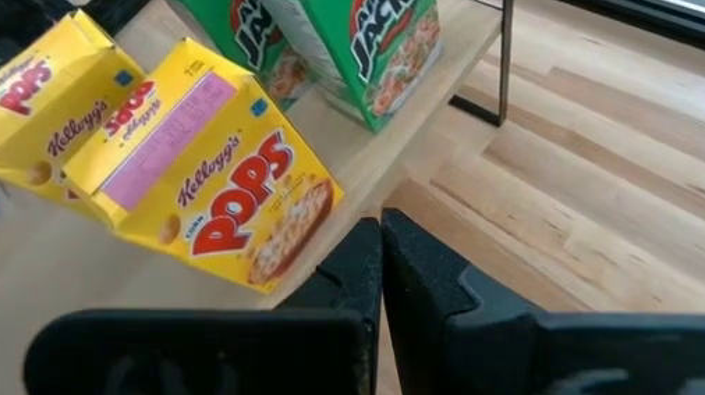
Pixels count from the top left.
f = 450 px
### For the glossy yellow box at (205, 181) to end up horizontally centred in the image, which way sideways does it need to move? Answer in JSON.
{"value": "right"}

### Estimate the width of the glossy yellow box at (205, 181): is it above 90 mm? Answer in JSON.
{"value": false}

